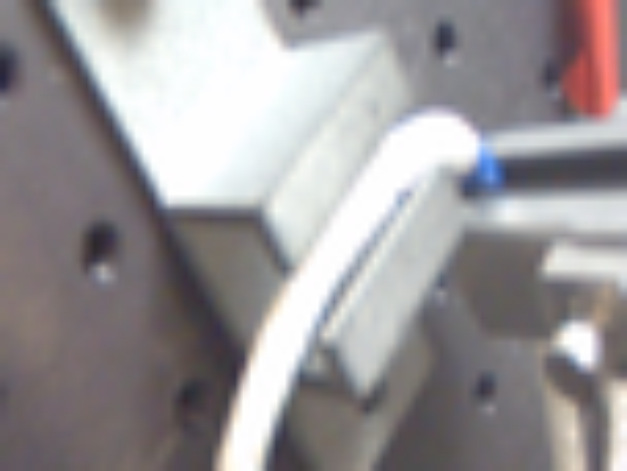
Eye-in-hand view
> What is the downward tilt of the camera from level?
52 deg.
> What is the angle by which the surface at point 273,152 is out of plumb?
3 deg.
